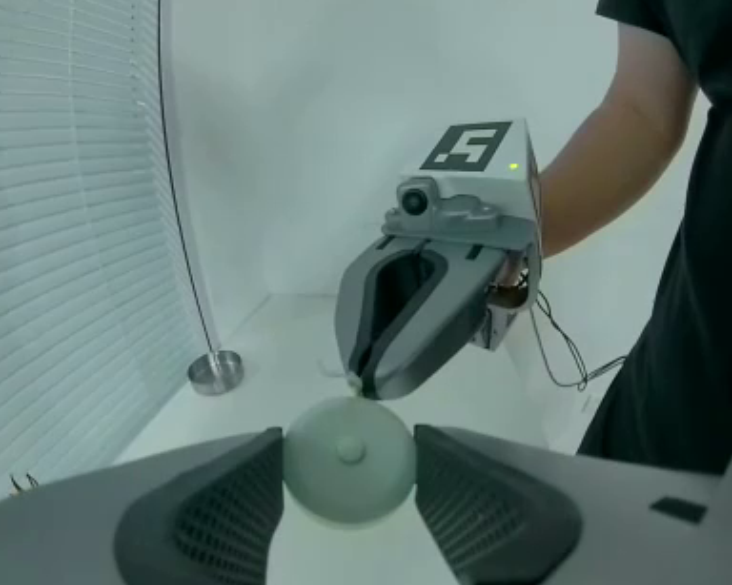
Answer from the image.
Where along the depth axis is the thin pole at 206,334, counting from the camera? Approx. 55.2 cm.
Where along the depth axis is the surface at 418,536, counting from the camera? Approx. 25.6 cm.
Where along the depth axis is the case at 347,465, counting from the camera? Approx. 10.5 cm.
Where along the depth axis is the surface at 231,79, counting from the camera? Approx. 55.6 cm.
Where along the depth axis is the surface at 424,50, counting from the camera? Approx. 53.8 cm.
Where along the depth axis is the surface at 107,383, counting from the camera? Approx. 33.3 cm.
